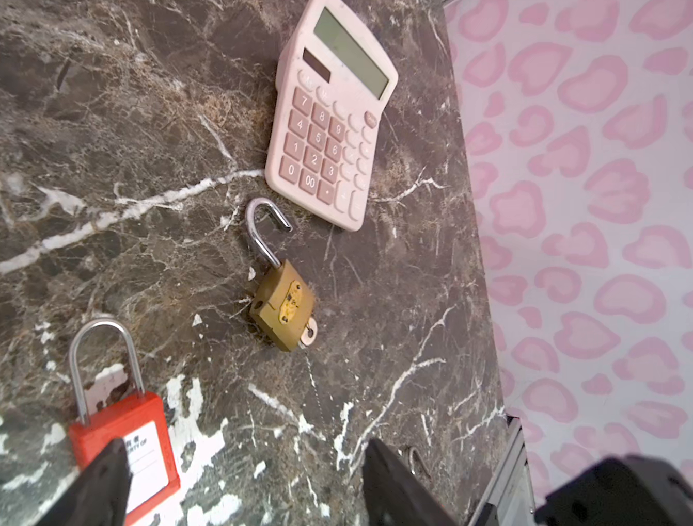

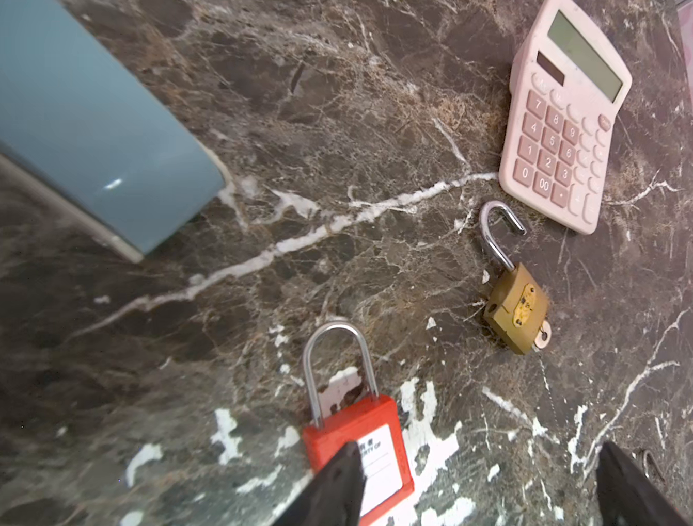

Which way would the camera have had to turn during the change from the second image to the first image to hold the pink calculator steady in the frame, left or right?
left
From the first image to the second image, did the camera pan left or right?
left
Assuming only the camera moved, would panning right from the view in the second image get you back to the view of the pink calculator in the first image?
yes
